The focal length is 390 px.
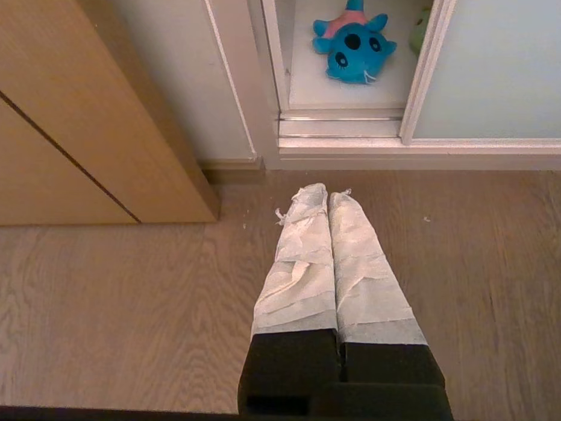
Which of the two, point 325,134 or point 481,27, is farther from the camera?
point 325,134

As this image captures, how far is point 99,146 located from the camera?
0.555 meters

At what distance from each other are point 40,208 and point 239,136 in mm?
411

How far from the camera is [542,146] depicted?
75.3 centimetres

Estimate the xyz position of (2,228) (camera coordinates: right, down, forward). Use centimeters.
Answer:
(-62.7, 4.1, 88.1)

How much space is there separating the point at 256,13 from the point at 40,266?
68.1cm

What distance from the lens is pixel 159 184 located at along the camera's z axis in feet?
2.166

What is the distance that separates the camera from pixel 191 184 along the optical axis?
654 millimetres

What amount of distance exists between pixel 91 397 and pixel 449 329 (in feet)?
2.176

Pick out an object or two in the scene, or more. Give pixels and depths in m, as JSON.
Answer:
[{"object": "plush", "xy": [354, 44], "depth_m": 0.796}, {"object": "white shelf", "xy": [322, 84], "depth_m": 0.851}, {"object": "ribbed floor track", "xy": [341, 123], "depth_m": 0.817}]

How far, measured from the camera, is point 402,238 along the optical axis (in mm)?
775

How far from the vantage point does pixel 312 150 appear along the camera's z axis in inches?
31.90

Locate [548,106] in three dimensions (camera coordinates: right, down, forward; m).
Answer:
(0.468, -0.182, 0.671)

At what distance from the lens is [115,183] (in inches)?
25.87

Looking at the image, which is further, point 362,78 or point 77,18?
point 362,78

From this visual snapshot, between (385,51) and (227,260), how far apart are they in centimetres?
52.9

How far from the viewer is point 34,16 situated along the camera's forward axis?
1.193 feet

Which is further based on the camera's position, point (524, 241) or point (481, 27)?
point (524, 241)
